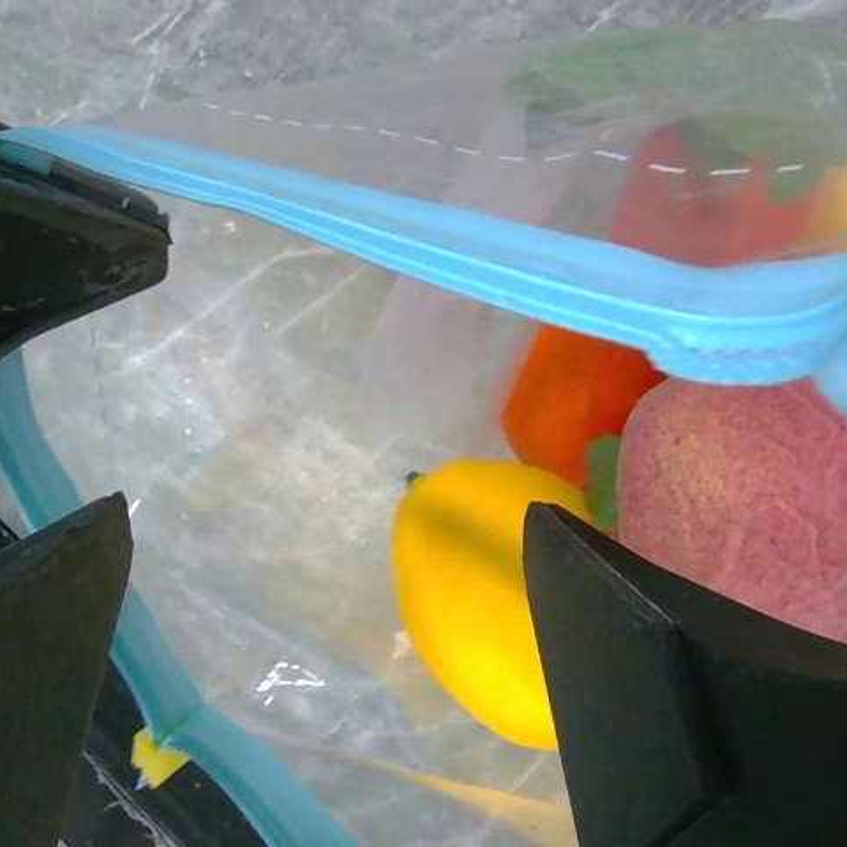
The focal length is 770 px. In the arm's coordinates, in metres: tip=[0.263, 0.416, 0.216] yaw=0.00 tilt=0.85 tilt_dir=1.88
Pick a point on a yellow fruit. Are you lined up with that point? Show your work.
Yellow fruit: at (461, 516)
Where the gripper would land, going straight down: (495, 429)
Error right in the picture: about 0.013 m, after correcting for the viewing angle (in raw pixels, the point is left of the landing spot)
Error up in the picture: about -0.012 m
Picture right, in the arm's axes = (cos(yaw), sin(yaw)) = (cos(0.00), sin(0.00)) = (1.000, 0.000)
Picture up, in the arm's axes = (-sin(yaw), cos(yaw)) = (0.000, 1.000)
Move = error right * picture right + error up * picture up = 0.013 * (1.000, 0.000) + (-0.012) * (0.000, 1.000) = (0.013, -0.012) m
Target = tip + move = (0.263, 0.416) + (0.013, -0.012) = (0.276, 0.404) m
Distance to move = sqrt(0.013^2 + (-0.012)^2) = 0.018 m
Lined up (within 0.02 m)? 0.018 < 0.02, so yes
